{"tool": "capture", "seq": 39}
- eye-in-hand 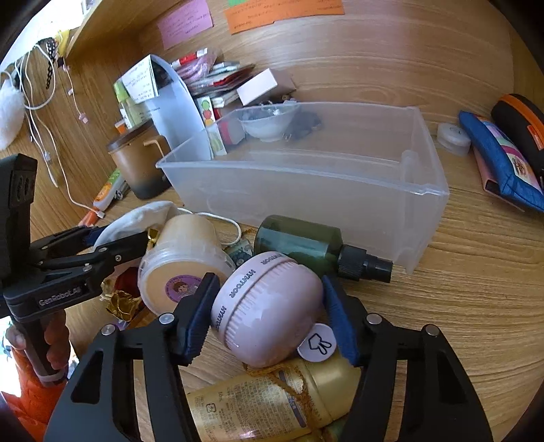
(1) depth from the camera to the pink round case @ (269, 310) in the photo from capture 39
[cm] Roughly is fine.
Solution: 8 cm
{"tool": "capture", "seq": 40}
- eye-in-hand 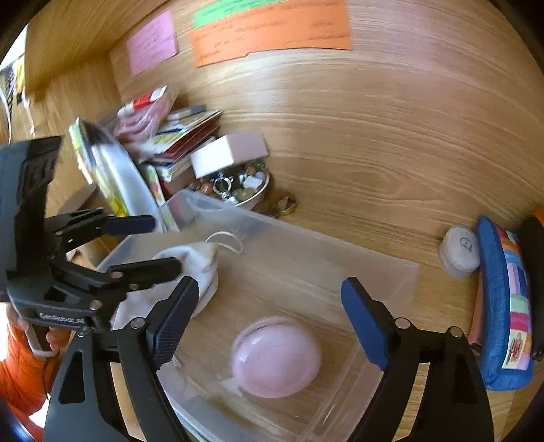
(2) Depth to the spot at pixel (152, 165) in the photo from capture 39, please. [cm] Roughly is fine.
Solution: 28 cm
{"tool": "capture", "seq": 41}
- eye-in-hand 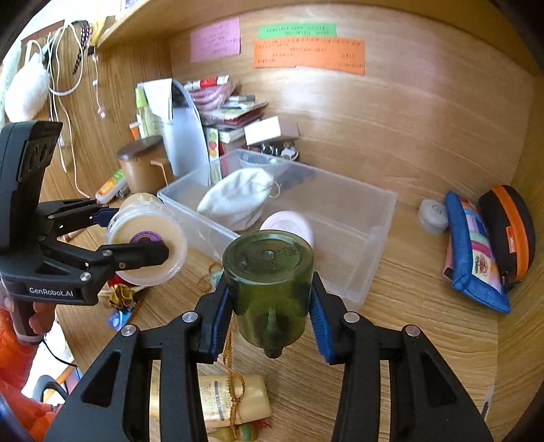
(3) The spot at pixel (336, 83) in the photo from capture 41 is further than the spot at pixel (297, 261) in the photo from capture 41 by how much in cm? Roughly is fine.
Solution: 18 cm
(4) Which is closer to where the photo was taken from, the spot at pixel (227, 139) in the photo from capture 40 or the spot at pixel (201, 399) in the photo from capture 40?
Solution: the spot at pixel (201, 399) in the photo from capture 40
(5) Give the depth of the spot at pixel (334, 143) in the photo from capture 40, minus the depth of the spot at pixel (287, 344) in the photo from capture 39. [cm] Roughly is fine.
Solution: 14 cm
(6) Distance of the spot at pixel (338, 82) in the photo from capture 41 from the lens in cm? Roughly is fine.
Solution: 28 cm
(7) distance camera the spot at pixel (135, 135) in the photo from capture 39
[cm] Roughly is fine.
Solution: 24 cm
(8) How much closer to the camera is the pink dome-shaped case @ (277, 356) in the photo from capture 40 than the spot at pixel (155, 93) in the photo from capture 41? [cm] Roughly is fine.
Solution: 16 cm
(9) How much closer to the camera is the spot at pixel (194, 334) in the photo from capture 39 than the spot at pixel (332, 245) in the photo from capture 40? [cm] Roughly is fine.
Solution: 9 cm
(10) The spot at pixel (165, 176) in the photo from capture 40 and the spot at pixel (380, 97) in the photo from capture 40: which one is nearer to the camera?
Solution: the spot at pixel (380, 97) in the photo from capture 40
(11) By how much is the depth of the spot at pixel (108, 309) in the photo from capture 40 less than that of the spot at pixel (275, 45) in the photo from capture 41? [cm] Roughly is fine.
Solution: 19 cm
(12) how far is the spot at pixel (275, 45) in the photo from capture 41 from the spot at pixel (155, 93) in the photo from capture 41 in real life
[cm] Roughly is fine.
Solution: 23 cm
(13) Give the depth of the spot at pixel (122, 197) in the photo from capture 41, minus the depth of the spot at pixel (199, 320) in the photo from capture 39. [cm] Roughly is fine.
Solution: 30 cm
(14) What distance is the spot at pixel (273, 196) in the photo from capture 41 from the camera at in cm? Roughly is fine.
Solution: 35 cm
